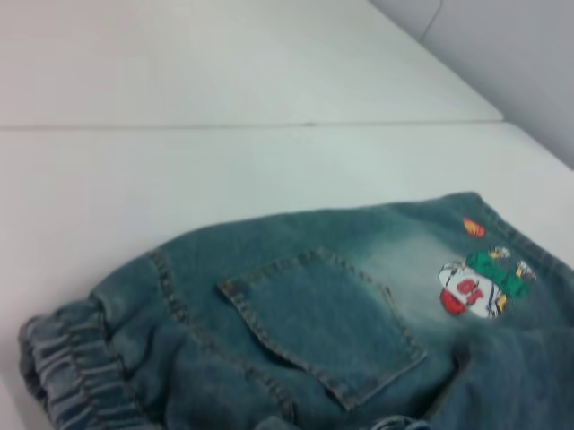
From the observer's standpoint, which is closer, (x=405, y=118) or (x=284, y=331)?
(x=284, y=331)

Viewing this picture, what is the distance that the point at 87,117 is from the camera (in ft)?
1.452

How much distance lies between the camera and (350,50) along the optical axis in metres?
0.844

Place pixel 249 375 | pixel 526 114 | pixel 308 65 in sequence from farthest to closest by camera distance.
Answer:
pixel 526 114 → pixel 308 65 → pixel 249 375

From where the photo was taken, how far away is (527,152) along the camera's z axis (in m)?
0.835

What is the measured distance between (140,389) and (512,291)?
37.3 centimetres

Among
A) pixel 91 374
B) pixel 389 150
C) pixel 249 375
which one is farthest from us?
pixel 389 150

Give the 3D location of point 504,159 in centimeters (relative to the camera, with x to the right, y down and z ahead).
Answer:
(31.4, -8.2, 77.4)

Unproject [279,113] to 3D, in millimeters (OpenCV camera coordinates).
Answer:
(-2, -114, 591)

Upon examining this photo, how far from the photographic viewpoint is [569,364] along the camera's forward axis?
44.7cm

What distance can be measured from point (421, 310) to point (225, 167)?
20.1cm

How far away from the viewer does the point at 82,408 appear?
0.839ft

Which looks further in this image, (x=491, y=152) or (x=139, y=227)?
(x=491, y=152)

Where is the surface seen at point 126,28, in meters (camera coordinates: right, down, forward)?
(-0.164, -0.202, 0.585)

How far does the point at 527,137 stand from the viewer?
0.893m

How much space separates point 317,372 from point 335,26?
0.710 metres

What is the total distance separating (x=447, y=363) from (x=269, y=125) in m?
0.291

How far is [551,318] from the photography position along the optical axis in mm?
508

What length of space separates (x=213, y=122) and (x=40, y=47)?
0.536 feet

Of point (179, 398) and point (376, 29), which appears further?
point (376, 29)

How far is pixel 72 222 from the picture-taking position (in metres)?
0.354

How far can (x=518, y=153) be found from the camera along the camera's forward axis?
0.817 m

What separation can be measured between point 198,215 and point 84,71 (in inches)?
7.46
